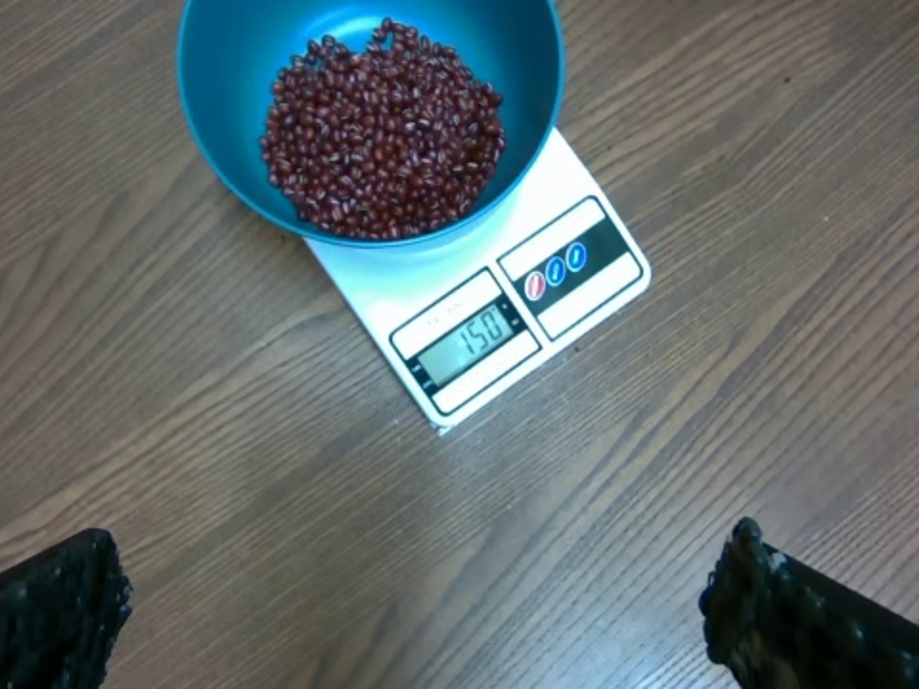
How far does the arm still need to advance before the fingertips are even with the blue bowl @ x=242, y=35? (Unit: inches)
Approx. 10.5 in.

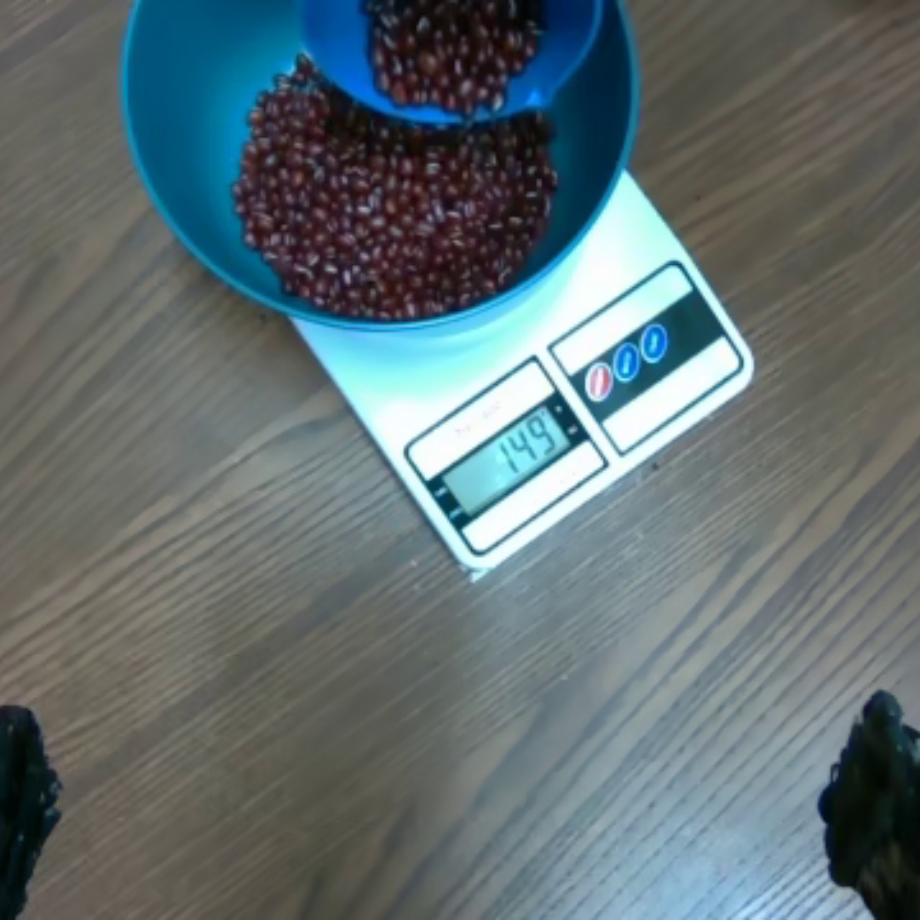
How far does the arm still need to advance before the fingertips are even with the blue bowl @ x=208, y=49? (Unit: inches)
Approx. 10.5 in.

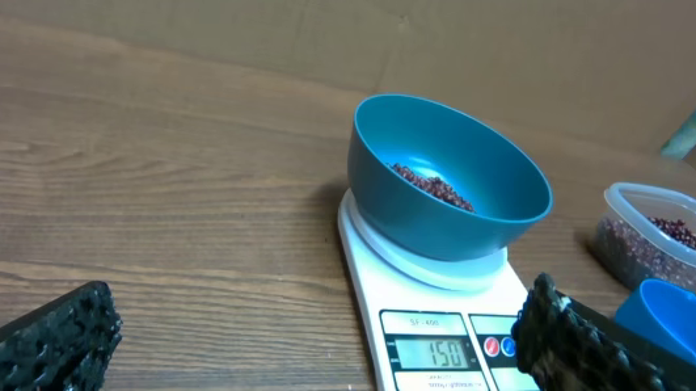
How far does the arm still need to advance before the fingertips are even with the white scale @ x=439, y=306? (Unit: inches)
Approx. 6.3 in.

